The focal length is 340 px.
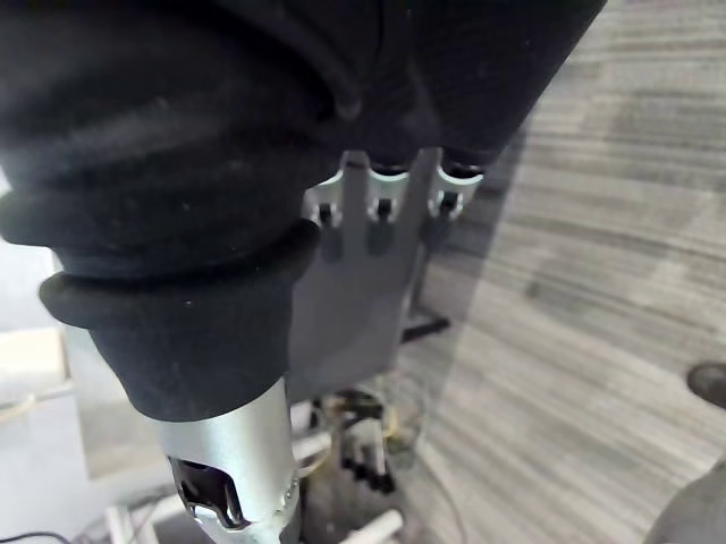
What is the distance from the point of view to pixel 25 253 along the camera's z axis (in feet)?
2.12

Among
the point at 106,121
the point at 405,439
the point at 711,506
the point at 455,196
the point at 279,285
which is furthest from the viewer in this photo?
the point at 405,439

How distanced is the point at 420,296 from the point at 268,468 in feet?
2.79

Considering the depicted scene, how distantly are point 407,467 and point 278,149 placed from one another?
1.16m

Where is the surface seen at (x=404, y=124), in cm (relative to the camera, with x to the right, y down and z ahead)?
(1.1, -3.4, 7.3)

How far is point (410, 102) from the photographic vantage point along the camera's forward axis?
6.8 centimetres

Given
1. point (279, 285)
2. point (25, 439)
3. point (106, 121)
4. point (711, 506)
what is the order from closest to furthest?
point (106, 121) → point (279, 285) → point (711, 506) → point (25, 439)

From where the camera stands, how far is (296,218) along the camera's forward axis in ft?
0.21

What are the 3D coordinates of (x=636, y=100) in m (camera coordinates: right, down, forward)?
(0.423, -0.276, 0.508)

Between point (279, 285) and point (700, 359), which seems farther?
point (700, 359)

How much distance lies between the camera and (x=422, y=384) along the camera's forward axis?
36.96 inches

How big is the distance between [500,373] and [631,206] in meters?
0.40

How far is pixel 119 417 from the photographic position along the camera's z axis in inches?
15.75

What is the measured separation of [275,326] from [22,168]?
4.2 cm

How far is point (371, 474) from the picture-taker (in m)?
1.16

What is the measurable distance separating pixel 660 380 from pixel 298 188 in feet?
2.32

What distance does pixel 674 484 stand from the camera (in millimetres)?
539

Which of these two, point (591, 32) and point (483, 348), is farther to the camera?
point (483, 348)

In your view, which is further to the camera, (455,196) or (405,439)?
(405,439)

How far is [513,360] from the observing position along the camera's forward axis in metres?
0.72

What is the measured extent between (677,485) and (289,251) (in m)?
0.78

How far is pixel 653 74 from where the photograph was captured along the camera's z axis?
48.9 cm

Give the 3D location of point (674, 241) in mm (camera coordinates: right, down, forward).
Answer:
(473, -63, 503)
